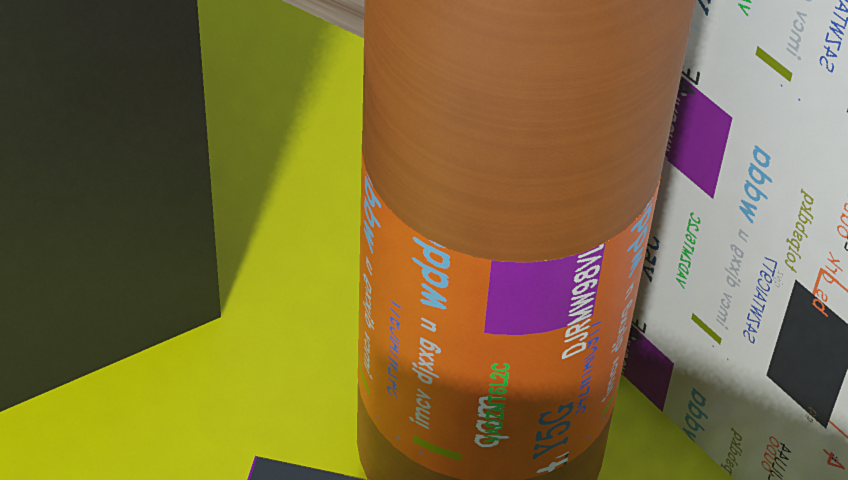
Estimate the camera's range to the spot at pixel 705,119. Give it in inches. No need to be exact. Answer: 23
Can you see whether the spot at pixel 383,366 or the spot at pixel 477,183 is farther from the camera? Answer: spot at pixel 383,366
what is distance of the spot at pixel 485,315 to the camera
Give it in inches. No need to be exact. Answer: 22
